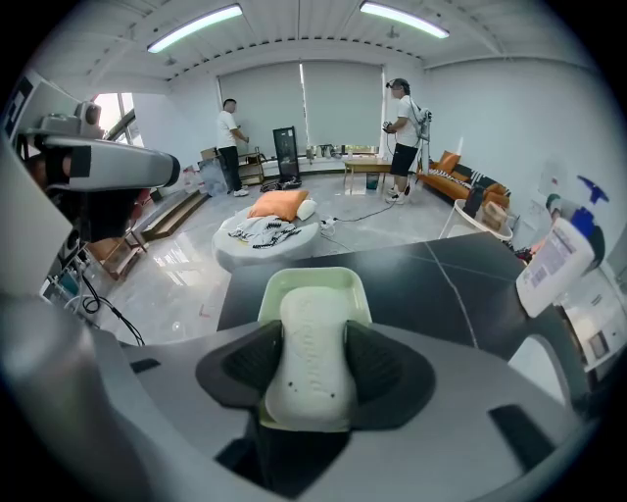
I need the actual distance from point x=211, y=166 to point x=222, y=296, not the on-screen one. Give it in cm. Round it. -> 269 centimeters
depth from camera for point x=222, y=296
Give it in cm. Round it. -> 95 centimeters
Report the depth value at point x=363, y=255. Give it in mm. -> 172 millimeters
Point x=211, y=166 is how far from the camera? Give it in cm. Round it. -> 227 centimeters
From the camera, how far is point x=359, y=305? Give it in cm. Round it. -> 11 centimeters
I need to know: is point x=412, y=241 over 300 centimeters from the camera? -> no
